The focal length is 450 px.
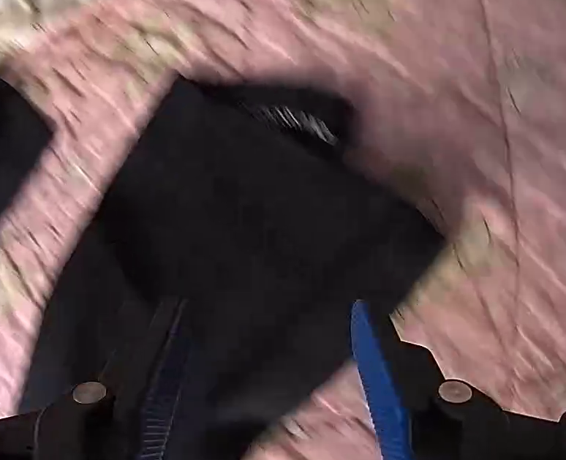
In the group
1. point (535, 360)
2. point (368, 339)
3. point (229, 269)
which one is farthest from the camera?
point (229, 269)

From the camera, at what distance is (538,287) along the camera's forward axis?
0.136 metres

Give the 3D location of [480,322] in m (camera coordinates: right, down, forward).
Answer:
(0.067, 0.032, 0.142)

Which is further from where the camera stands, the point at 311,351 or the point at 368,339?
the point at 311,351

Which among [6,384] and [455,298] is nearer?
[455,298]

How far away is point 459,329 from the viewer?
0.144 m

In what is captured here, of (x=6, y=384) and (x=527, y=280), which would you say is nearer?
(x=527, y=280)

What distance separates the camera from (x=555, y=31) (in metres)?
0.145

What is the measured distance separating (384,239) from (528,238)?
5.2 centimetres

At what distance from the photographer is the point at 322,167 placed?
17.3 cm

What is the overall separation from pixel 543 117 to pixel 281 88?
0.109 m

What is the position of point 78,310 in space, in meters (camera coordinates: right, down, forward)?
(-0.102, 0.042, 0.208)

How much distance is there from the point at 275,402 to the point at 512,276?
100mm

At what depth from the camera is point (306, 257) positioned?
0.171 m

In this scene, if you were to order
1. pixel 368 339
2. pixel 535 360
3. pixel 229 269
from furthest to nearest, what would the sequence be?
pixel 229 269 > pixel 535 360 > pixel 368 339

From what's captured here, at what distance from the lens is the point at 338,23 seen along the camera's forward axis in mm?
182

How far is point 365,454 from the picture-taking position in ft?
0.512

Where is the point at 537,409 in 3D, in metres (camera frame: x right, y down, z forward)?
(0.088, 0.064, 0.130)

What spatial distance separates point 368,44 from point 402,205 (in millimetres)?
71

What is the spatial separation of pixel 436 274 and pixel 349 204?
0.137 feet

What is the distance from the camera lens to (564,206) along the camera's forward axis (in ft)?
0.448

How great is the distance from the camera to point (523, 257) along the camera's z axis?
0.140 meters
